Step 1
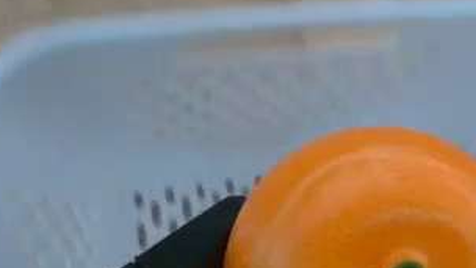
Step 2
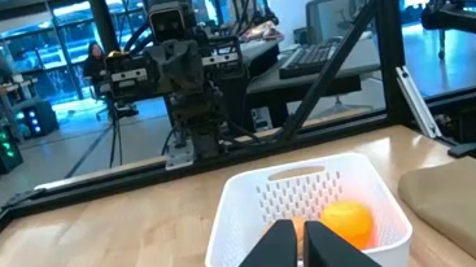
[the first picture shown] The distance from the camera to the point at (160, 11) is 0.210 m.
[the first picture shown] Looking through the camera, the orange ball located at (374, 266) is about 0.069 m away.
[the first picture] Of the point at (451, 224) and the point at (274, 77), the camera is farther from the point at (274, 77).
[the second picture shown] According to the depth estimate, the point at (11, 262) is 0.581 m from the camera.
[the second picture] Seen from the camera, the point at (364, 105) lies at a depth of 0.955 m.
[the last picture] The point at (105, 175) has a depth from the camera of 0.820 m.
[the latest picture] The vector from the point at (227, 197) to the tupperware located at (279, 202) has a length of 0.069 m.
